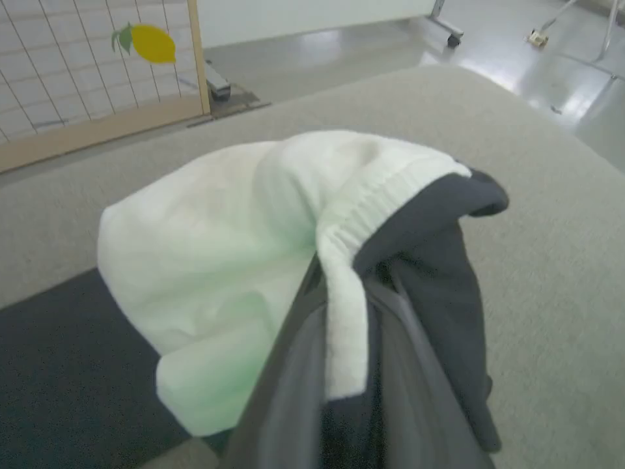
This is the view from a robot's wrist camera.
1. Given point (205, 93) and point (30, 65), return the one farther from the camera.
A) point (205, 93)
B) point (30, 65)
A
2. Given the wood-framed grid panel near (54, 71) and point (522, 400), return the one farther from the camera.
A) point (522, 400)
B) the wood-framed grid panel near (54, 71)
B
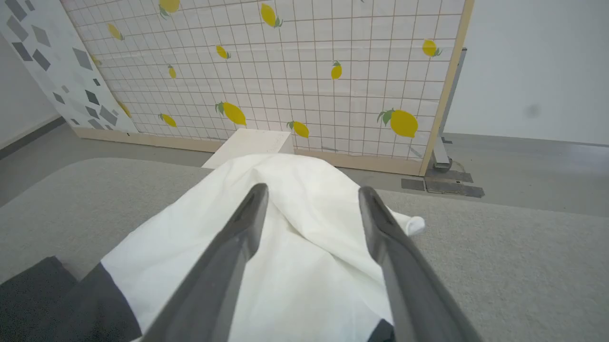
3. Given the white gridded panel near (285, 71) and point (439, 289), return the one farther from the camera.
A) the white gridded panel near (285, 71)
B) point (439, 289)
A
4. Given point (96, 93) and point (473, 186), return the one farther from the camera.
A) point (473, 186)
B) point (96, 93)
B
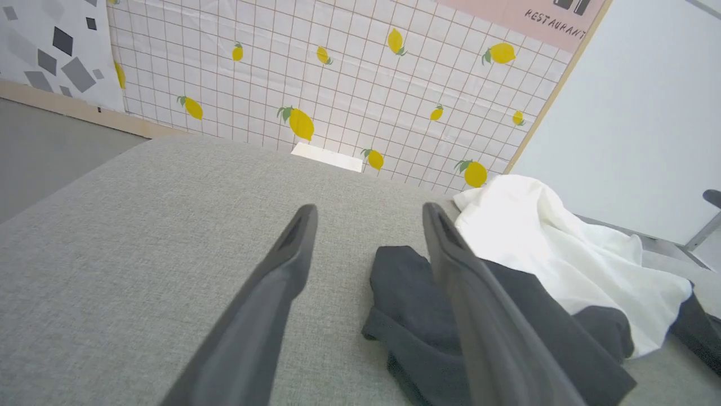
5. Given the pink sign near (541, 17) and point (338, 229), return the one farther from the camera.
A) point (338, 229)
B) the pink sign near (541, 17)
B
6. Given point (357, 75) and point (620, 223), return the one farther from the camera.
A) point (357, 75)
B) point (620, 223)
B
